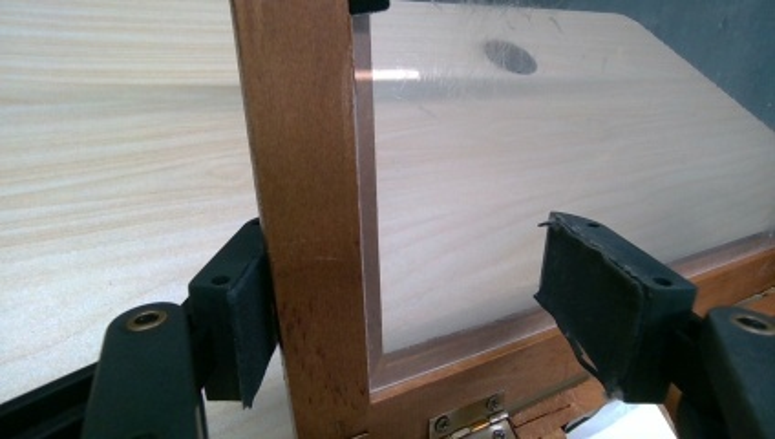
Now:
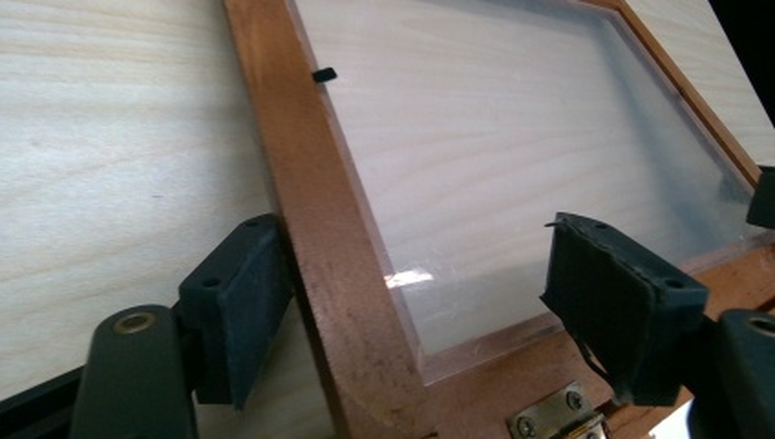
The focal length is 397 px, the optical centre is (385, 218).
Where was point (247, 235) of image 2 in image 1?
on the gripper
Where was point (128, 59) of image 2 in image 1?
[167, 218]
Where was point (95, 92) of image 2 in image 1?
[146, 243]
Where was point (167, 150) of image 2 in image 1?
[191, 273]
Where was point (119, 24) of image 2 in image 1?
[161, 197]
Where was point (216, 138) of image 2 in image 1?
hidden
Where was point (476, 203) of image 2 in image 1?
[441, 272]
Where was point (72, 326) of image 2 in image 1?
hidden
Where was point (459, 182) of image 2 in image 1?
[424, 256]
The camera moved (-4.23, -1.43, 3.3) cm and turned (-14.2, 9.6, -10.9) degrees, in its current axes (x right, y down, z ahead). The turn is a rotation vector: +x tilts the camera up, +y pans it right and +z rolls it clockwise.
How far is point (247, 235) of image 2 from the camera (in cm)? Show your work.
In image 1: it moves with the camera, so can't triangulate
Estimated depth: about 7.9 cm
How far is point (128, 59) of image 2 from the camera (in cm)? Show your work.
In image 1: (167, 218)
Lens distortion: small
With the camera's turn undone = (167, 218) rotated by (14.2, -9.6, 10.9) degrees = (72, 55)
Shift in x = 72 - 128 = -56 px
Pixels from centre = 72 - 385 = -313 px
Depth = (focal length * move right - pixels from centre * move ahead) / shift = (397 * (-4.23) - (-313) * 3.3) / (-56) = (-1679.31 - (-1032.9)) / (-56) = -646.41 / (-56) = 11.5 cm
